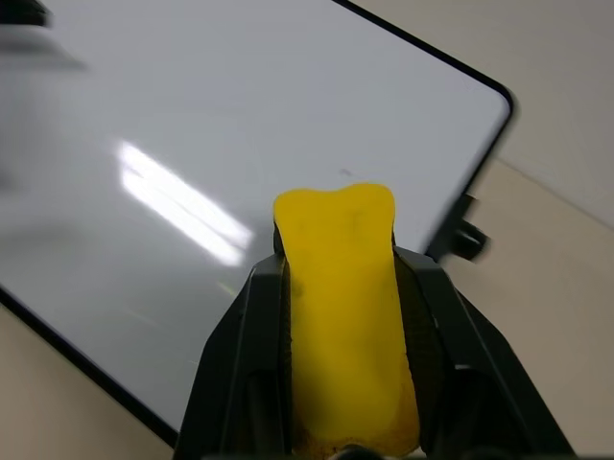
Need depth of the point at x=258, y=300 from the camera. About 7.4 centimetres
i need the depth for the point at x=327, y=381 About 7.9 centimetres
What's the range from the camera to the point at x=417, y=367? About 7.5 centimetres
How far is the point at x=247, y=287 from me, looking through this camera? About 8.1 centimetres
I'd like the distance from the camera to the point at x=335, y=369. About 8.1 centimetres
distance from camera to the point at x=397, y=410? About 7.6 centimetres
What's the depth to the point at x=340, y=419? About 7.6 centimetres
